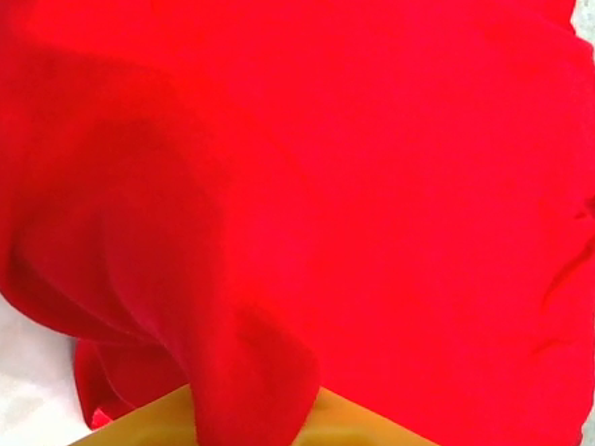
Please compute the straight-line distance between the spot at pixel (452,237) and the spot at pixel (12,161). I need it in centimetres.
approx 28.2 centimetres
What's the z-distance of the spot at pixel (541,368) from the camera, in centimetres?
Its depth is about 43.3 centimetres.
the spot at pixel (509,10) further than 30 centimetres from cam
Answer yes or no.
yes
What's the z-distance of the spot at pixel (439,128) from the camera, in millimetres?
Maybe 336 millimetres.
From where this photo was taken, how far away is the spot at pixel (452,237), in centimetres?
The spot at pixel (452,237) sits about 35.1 centimetres away.
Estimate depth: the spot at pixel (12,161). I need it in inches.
The spot at pixel (12,161) sits about 5.0 inches away.
